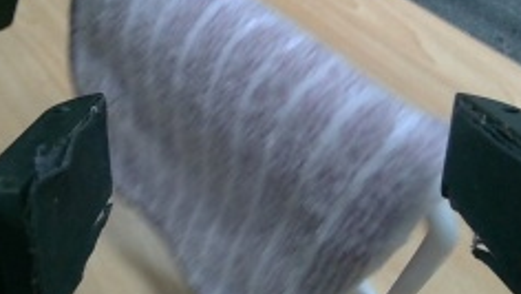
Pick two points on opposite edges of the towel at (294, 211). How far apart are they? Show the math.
Real size ~ 14.7 cm
Edges: (70, 62), (416, 292)
Size in pixels = sqrt((416 - 70)**2 + (292 - 62)**2) = 415 px
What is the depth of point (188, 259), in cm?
18.9
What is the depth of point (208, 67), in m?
0.143
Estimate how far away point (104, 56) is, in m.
0.175
